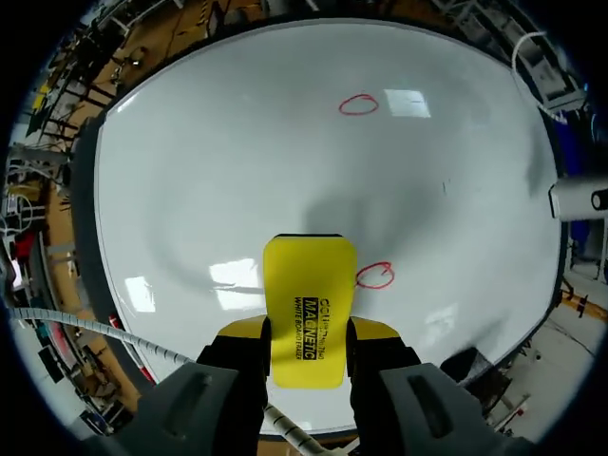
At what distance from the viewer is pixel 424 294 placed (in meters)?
0.175

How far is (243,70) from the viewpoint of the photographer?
0.156 m

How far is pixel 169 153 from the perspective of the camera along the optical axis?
0.540ft

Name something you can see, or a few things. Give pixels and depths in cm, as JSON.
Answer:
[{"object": "eraser", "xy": [309, 313], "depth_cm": 9.4}]

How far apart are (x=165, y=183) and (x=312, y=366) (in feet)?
0.694

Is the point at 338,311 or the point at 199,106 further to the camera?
the point at 199,106

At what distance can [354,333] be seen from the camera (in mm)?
85

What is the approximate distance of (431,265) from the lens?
173 mm

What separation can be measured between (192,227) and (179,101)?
6.06 inches

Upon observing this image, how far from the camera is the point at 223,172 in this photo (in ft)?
0.546

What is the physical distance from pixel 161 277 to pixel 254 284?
4.50 inches

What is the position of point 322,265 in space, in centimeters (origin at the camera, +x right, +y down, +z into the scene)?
(0.6, 1.5, 9.2)

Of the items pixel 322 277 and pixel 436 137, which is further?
pixel 436 137

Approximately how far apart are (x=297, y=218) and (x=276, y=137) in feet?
0.247

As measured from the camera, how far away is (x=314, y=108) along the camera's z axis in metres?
0.160

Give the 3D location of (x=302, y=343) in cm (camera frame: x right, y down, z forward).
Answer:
(-0.3, 6.0, 9.6)

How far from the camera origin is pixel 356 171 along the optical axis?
0.541 feet

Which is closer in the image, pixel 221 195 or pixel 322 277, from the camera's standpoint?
pixel 322 277
